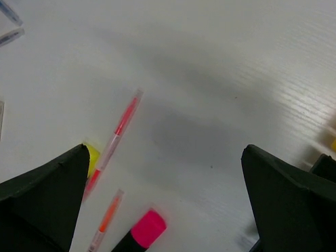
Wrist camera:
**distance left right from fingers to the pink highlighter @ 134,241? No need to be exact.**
3 cm to the left

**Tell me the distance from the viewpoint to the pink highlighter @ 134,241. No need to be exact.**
roughly 28 cm

